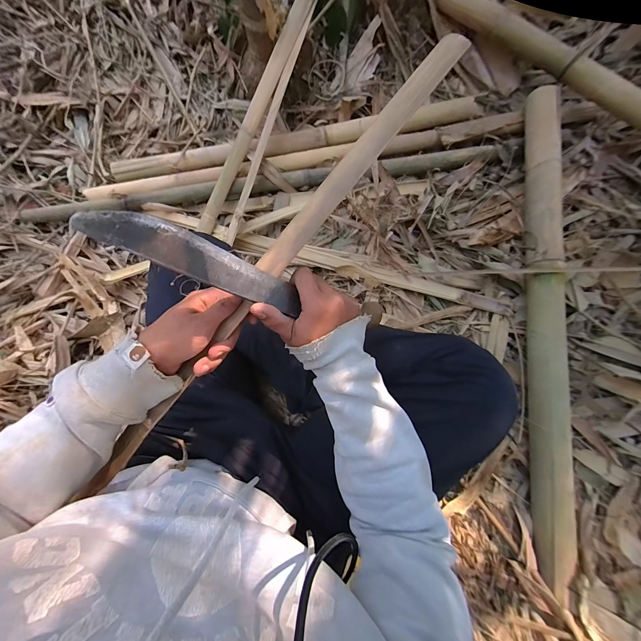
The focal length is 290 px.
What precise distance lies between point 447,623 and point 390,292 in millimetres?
510

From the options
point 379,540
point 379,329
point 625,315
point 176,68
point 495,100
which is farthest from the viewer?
point 176,68

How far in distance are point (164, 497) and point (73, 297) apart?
580 mm

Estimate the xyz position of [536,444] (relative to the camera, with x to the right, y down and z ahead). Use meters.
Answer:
(0.385, 0.220, 0.516)

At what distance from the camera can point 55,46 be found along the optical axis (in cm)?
87.2

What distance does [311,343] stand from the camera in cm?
30.8

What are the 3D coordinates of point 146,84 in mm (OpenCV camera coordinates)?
(-521, -706, 870)

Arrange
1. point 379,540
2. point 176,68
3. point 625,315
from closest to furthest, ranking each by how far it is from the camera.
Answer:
point 379,540, point 625,315, point 176,68

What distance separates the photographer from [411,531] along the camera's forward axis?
30.6 centimetres

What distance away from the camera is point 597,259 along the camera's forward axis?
0.601m

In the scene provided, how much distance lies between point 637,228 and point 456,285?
1.403 feet

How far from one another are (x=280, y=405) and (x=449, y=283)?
465 mm

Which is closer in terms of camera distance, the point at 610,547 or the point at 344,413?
the point at 344,413

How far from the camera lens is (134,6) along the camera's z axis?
878mm

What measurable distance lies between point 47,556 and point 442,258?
76.1 cm

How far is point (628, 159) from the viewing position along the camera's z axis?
2.278 ft

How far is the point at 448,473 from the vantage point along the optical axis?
1.181 feet

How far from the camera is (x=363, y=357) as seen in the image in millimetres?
334

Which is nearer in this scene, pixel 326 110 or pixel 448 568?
pixel 448 568

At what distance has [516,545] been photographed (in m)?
0.490

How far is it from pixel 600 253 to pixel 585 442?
1.259 ft

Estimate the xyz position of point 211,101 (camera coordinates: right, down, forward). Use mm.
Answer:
(-323, -653, 865)

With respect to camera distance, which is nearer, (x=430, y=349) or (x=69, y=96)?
(x=430, y=349)
